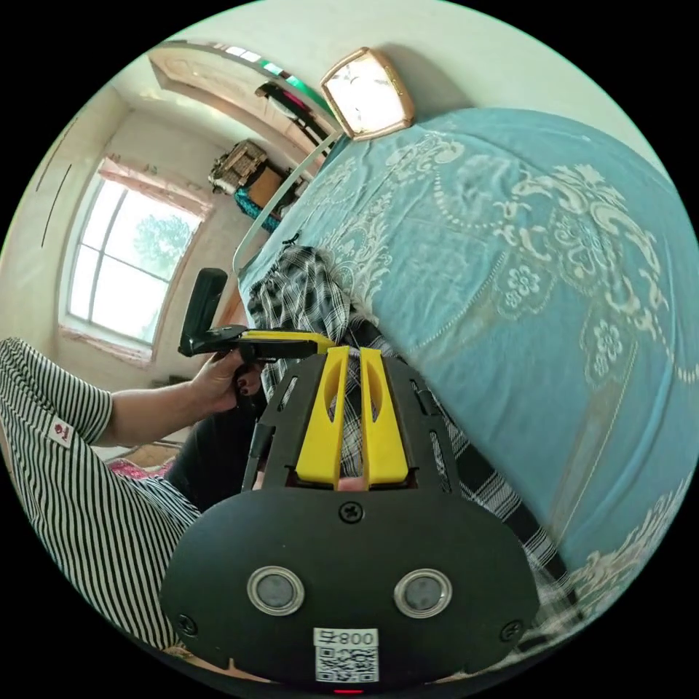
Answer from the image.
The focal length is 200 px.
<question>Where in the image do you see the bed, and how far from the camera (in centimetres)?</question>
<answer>[510, 255], 16.2 cm</answer>
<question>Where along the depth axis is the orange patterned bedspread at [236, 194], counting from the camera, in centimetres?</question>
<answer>This image doesn't seem to have an orange patterned bedspread in it.</answer>
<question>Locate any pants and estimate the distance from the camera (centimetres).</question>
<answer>[306, 292], 36.5 cm</answer>
